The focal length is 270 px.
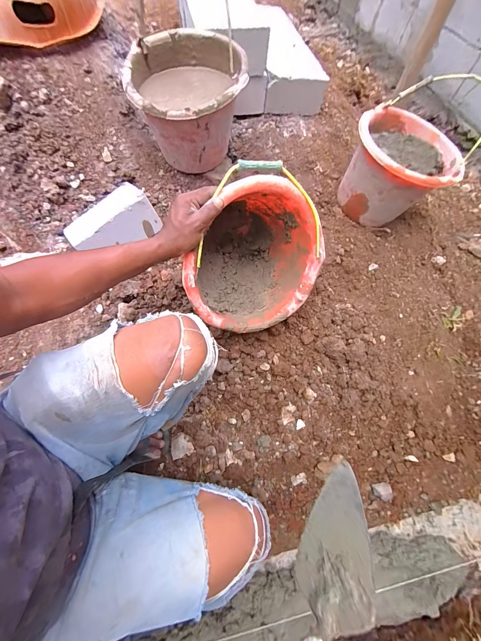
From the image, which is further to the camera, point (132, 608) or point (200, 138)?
point (200, 138)

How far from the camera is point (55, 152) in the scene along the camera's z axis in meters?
0.718

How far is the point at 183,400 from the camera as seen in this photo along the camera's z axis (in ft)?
1.253

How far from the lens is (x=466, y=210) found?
48.71 inches

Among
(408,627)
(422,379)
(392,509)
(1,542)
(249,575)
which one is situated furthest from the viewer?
(422,379)

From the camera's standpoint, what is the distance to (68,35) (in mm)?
703

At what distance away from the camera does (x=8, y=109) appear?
673 mm

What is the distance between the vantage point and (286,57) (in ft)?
3.184

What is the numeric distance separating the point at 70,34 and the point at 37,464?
1.020m

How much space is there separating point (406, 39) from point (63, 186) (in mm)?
2466

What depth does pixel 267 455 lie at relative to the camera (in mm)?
672

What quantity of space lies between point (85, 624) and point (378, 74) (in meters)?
3.015

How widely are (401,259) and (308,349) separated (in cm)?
42.9

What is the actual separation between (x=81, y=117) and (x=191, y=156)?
324mm

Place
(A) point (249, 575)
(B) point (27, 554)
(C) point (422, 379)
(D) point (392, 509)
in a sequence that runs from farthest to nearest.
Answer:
(C) point (422, 379), (D) point (392, 509), (A) point (249, 575), (B) point (27, 554)

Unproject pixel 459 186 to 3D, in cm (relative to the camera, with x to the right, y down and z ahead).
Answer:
(103.2, -62.6, 132.7)

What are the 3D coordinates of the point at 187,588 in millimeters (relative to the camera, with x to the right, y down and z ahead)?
(-79, 397, 373)

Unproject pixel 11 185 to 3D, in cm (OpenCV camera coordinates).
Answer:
(-58.9, -34.1, 66.8)

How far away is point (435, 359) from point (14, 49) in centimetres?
141.2

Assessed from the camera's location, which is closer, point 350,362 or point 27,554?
point 27,554

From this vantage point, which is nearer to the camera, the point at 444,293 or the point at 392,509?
the point at 392,509

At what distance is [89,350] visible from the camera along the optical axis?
0.358 metres

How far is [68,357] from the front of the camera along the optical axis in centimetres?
36.1
